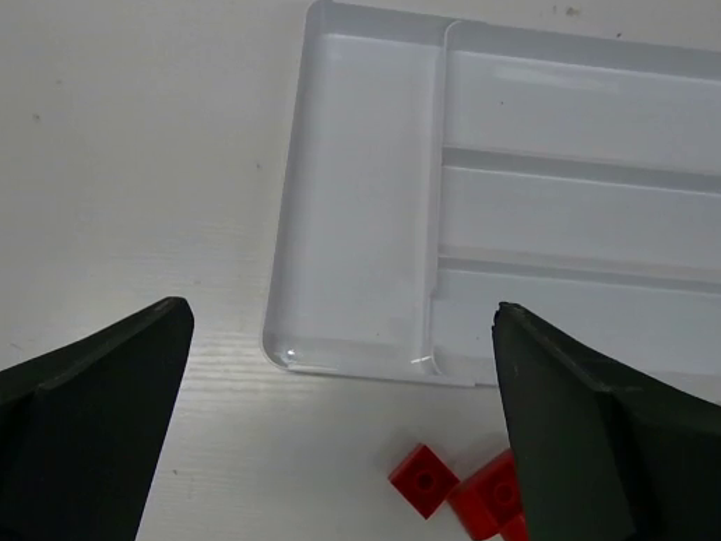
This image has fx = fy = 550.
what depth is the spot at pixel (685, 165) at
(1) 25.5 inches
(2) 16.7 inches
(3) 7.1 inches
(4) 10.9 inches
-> 2
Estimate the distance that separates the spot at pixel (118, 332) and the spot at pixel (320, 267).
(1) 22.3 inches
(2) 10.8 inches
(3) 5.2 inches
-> 2
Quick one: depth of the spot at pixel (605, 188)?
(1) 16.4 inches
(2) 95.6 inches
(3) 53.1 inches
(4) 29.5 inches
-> 1
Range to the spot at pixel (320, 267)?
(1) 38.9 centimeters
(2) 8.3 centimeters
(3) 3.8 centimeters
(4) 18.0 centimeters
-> 1
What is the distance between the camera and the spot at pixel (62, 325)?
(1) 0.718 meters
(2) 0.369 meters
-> 2
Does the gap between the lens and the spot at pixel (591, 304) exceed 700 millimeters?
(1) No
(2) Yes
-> 1
